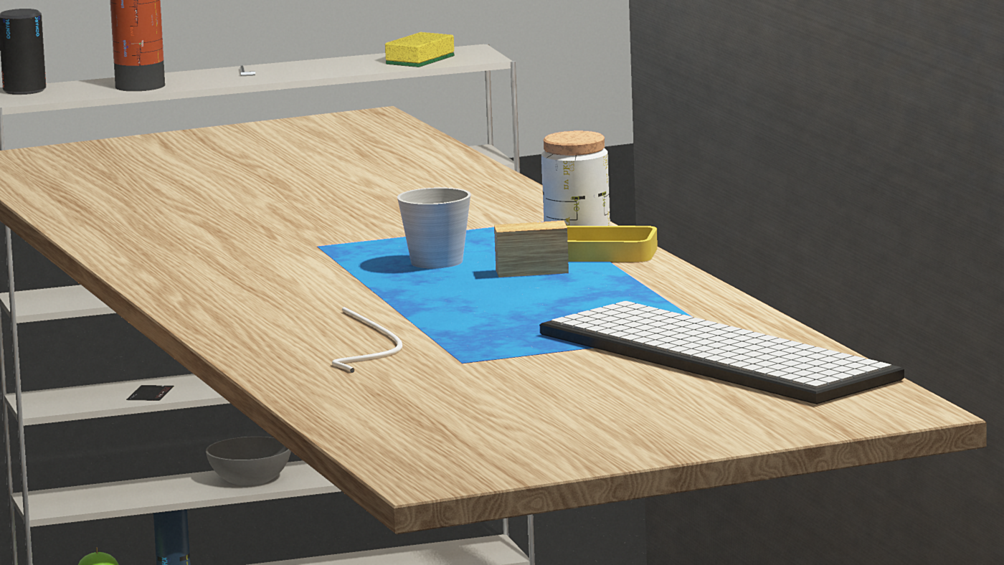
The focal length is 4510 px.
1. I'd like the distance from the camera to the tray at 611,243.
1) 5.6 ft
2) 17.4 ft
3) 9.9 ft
2
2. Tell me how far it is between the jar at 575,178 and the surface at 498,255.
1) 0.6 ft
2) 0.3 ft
1
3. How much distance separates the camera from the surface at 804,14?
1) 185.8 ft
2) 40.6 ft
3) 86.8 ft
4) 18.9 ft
4
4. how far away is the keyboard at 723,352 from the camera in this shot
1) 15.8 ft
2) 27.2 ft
1
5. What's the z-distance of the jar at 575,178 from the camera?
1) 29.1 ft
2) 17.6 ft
2
